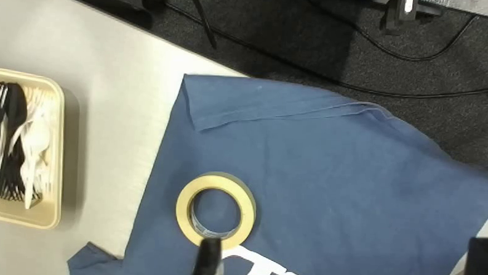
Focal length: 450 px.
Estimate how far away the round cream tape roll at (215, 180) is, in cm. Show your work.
True span ≈ 11.4 cm
Edges: (177, 203), (254, 216)
Span in pixels = √((254 - 177)² + (216 - 203)²) = 78 px
Depth = focal length × true span / span in pixels = 450 × 11.4 / 78 = 65.8 cm
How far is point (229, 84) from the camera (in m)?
0.614
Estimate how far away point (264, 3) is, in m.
1.310
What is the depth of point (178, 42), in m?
1.395
